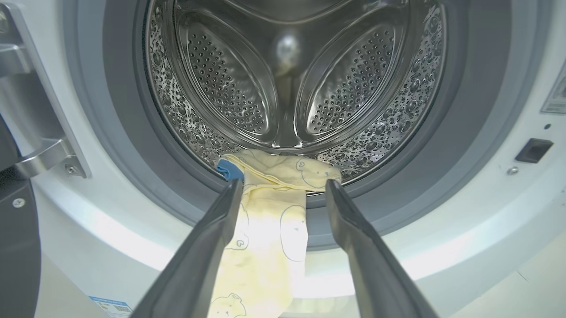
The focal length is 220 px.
the depth at the grey door seal seen at (119, 146) in inches? Answer: 6.9 inches
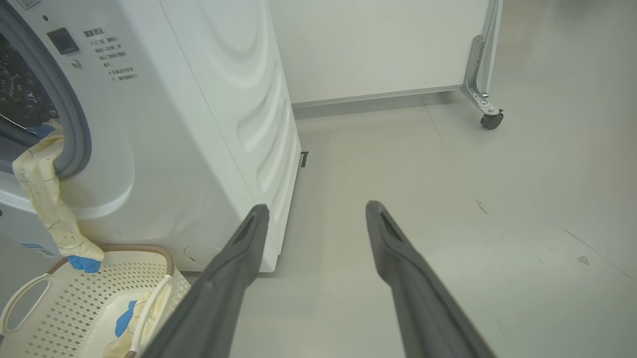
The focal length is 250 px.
the depth at the surface at (310, 170) in inches? Answer: 30.0 inches
